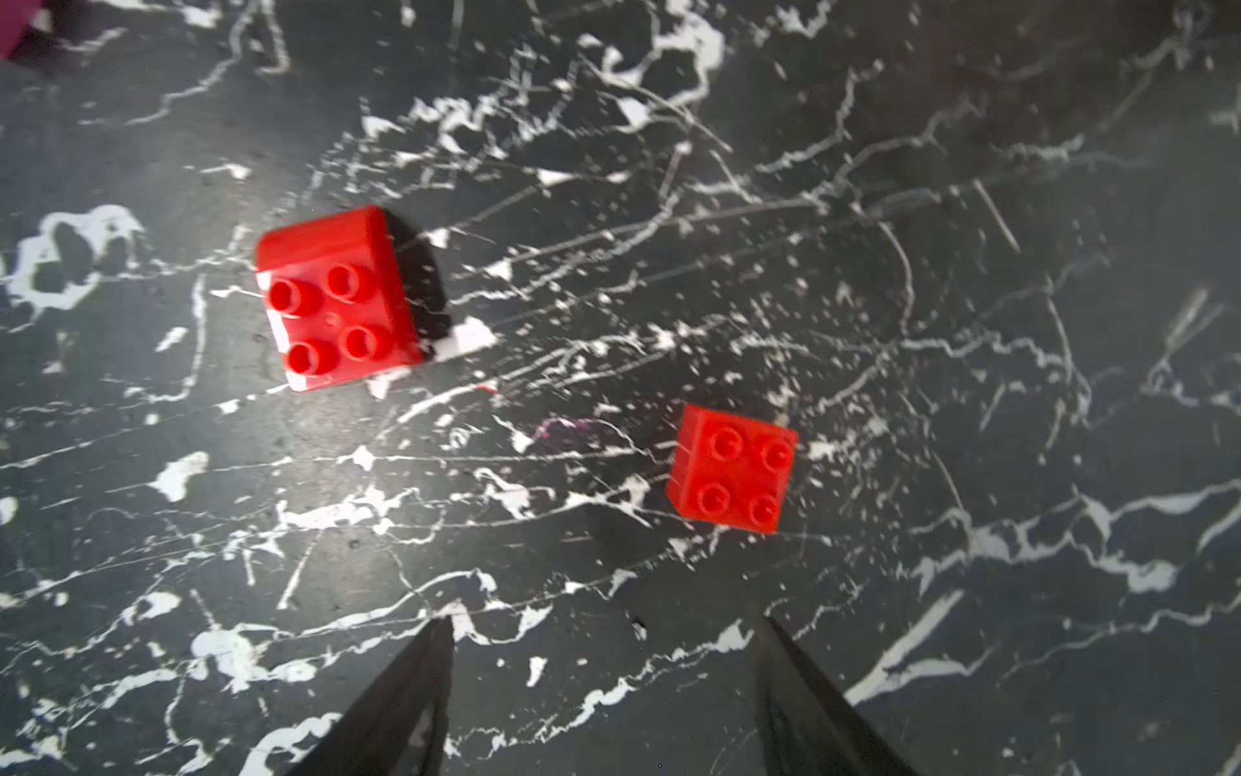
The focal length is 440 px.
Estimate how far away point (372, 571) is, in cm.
15.0
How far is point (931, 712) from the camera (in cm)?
17.5
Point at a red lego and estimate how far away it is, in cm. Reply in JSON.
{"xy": [329, 276], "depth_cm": 11.8}
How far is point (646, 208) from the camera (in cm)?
14.6
